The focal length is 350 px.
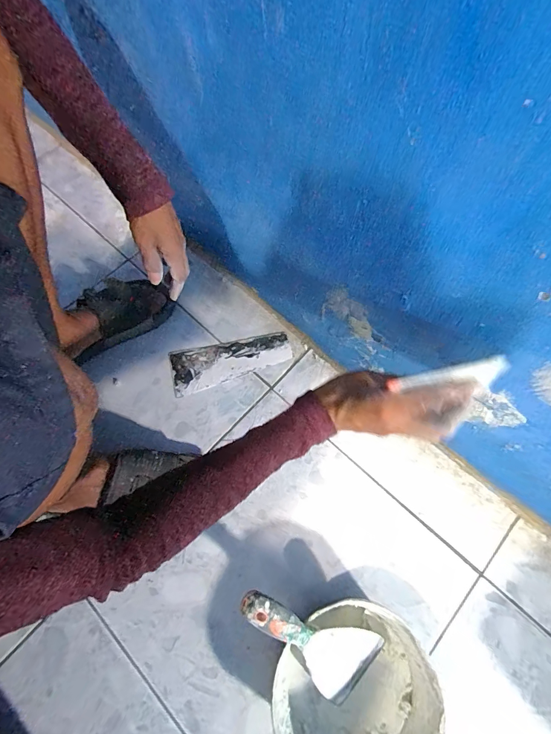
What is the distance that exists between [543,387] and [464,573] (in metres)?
0.32

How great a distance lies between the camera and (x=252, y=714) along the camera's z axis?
1.412 feet

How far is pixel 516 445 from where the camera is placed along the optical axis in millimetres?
396

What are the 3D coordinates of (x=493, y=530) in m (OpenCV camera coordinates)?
(0.314, 0.235, 0.501)

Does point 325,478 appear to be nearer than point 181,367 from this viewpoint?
Yes

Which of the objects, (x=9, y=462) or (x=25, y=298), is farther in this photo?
(x=25, y=298)

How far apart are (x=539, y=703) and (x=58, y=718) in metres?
0.60

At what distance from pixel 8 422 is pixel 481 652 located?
0.63 metres

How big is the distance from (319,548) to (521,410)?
1.054ft

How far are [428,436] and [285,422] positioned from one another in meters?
0.14

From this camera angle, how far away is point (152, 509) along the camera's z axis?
327 millimetres

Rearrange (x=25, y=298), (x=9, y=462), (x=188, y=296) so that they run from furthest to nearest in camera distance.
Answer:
(x=188, y=296)
(x=25, y=298)
(x=9, y=462)

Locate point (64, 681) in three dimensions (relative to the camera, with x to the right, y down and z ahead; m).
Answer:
(-0.273, 0.409, 0.451)

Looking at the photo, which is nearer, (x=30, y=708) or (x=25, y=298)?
(x=25, y=298)

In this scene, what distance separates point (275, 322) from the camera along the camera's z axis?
2.080ft

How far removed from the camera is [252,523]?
511 millimetres

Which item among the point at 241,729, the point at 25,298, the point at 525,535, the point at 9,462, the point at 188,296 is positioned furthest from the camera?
the point at 188,296

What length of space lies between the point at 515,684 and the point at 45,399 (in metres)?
0.66

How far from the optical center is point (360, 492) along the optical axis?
1.720 ft

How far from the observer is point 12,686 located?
0.45 meters

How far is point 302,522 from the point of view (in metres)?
0.51

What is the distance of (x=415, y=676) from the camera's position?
423 millimetres

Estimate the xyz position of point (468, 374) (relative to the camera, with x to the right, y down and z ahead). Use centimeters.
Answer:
(17.5, 0.7, 31.5)
